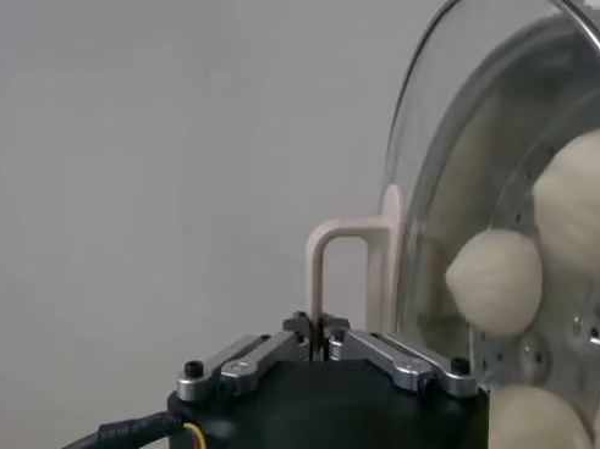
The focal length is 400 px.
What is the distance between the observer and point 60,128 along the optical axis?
20.96 inches

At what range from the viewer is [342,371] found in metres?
0.167

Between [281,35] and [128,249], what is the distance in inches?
13.91

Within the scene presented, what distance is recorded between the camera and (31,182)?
1.786 ft

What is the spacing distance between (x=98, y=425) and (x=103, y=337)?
5.76 inches

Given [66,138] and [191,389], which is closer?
[191,389]

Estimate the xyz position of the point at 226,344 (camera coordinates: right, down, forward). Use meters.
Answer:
(-0.107, 0.175, 0.580)

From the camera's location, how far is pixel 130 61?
0.514 meters

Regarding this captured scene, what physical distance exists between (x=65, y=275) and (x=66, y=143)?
0.187 m

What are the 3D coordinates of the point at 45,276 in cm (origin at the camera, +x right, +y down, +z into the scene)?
(-36.7, 7.5, 56.8)

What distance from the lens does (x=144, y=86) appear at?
51.9 centimetres

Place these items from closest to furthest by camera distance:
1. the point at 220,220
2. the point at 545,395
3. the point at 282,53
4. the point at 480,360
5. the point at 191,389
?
the point at 191,389 → the point at 545,395 → the point at 480,360 → the point at 282,53 → the point at 220,220

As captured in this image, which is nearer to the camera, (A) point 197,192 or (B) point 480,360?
(B) point 480,360

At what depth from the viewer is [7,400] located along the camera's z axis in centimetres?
60.1

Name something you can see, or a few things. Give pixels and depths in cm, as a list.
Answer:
- white handle [342, 264]: 56.0 cm

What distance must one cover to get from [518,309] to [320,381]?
17.4cm

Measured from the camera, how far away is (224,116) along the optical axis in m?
0.525

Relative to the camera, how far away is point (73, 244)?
1.834ft
